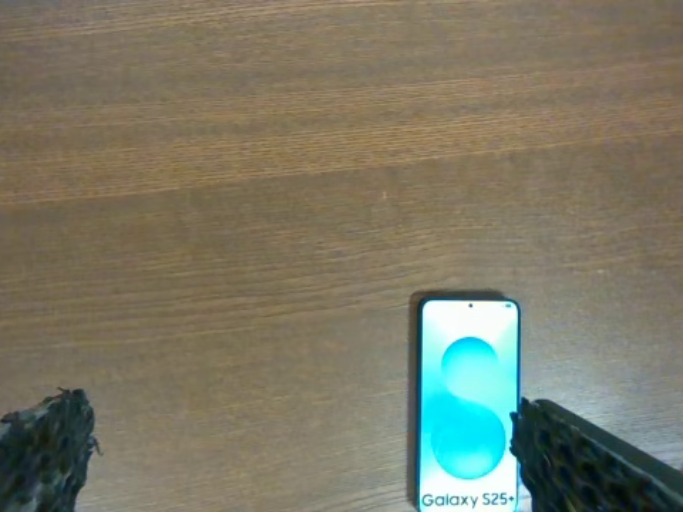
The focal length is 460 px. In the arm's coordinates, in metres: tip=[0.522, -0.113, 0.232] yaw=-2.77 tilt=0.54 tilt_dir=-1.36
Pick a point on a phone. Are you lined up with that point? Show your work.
Phone: at (470, 406)
Where the gripper would land: (278, 327)
Error right in the picture ≈ 0.141 m
Error up in the picture ≈ -0.057 m
Picture right, in the arm's axes = (cos(yaw), sin(yaw)) = (cos(-2.77), sin(-2.77)) = (-0.932, -0.363)
Picture up, in the arm's axes = (-sin(yaw), cos(yaw)) = (0.363, -0.932)
Move = error right × picture right + error up × picture up = 0.141 × (-0.932, -0.363) + (-0.057) × (0.363, -0.932) = (-0.152, 0.002) m
New position = tip + move = (0.522, -0.113) + (-0.152, 0.002) = (0.370, -0.111) m
Distance to move = √((-0.152)² + 0.002²) = 0.152 m
Lined up (within 0.02 m)? 0.152 ≥ 0.02, so no
